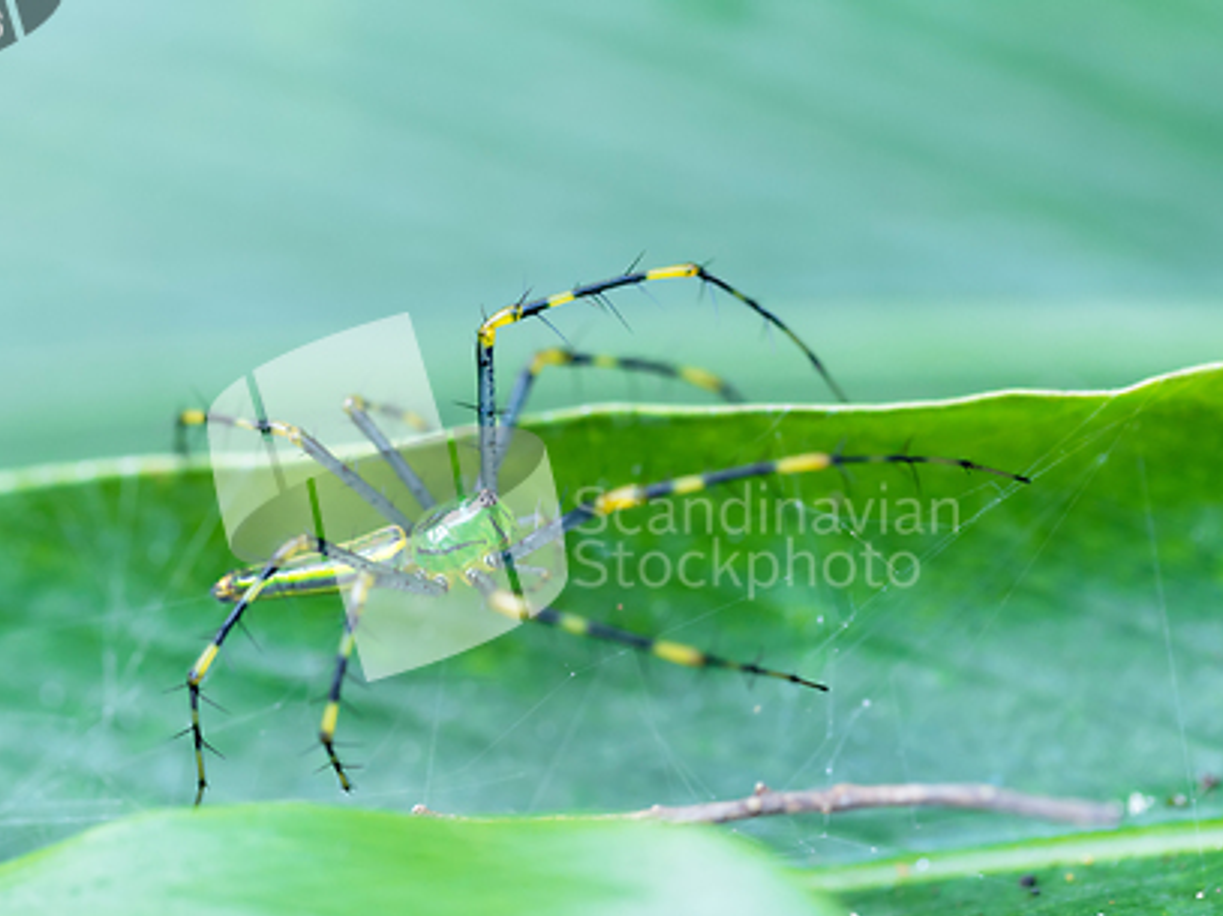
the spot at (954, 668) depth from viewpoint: 2 inches
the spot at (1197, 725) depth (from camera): 2 inches
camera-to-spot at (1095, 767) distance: 2 inches
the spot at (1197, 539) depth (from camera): 2 inches
